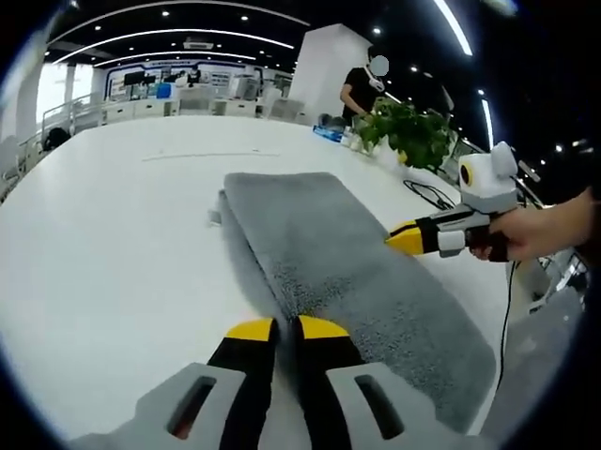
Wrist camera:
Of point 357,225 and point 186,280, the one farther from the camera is point 357,225.
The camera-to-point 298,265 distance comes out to 15 cm.
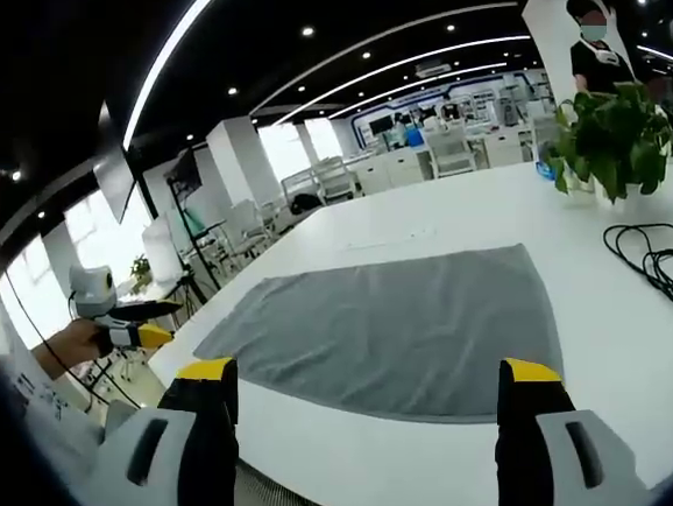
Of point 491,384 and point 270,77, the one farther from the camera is point 270,77.
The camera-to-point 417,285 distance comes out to 43 cm.
